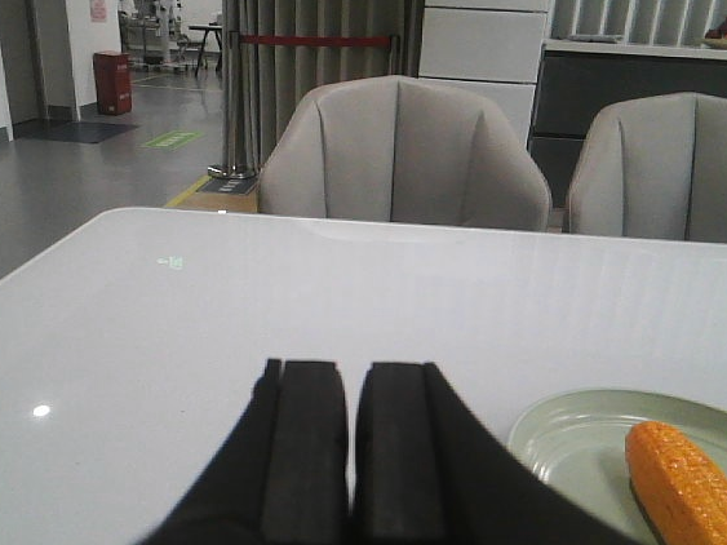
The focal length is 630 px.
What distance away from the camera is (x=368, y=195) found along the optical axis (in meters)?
1.136

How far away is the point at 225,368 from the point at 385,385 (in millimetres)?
421

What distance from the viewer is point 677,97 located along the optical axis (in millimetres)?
1162

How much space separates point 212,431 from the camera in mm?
429

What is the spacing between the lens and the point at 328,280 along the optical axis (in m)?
0.681

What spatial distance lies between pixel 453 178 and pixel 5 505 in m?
0.890

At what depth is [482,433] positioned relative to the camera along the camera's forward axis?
0.089 metres

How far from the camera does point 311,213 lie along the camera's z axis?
1.081 metres

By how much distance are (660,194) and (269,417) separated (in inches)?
46.46

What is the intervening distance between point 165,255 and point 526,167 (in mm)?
621

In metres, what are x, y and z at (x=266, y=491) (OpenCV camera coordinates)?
(-0.012, 0.027, 0.079)

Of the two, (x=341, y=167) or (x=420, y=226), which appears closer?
(x=420, y=226)

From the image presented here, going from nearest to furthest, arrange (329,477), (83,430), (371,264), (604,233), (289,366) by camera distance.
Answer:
(329,477) → (289,366) → (83,430) → (371,264) → (604,233)

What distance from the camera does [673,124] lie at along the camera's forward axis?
113.8cm

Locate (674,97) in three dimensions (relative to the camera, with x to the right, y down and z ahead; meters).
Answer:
(0.565, -0.318, 1.162)

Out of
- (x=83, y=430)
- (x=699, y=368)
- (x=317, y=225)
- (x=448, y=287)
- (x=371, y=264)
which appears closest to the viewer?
(x=83, y=430)

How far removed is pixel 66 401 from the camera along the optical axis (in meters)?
0.454

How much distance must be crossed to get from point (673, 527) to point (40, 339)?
18.81 inches

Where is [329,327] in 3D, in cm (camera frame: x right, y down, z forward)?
(-3.1, 5.0, 58.0)

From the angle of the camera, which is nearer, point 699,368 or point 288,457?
point 288,457

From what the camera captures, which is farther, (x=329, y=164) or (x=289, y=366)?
(x=329, y=164)

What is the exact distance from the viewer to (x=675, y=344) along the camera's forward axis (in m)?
0.585

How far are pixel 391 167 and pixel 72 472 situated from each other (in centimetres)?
85.6
